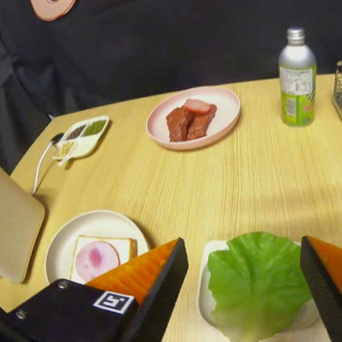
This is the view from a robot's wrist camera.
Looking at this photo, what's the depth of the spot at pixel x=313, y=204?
27 cm
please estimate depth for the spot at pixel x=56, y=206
47 cm
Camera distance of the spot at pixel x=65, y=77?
93 cm
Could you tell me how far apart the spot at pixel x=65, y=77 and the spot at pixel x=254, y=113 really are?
89 cm
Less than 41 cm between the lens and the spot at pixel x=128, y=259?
yep
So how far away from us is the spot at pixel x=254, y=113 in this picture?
45 cm
